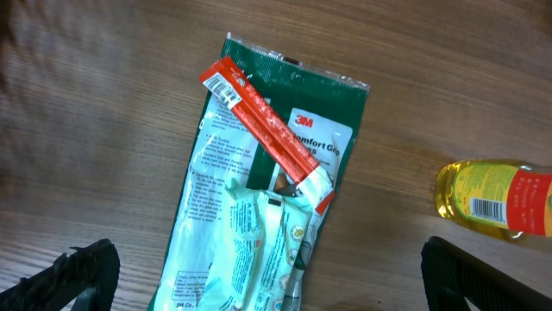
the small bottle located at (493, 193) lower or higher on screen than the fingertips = higher
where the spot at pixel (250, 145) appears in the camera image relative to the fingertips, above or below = above
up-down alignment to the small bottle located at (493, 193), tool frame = down by 5 centimeters
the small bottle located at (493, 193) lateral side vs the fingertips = right
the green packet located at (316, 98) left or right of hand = right
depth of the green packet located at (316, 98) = 26 centimeters
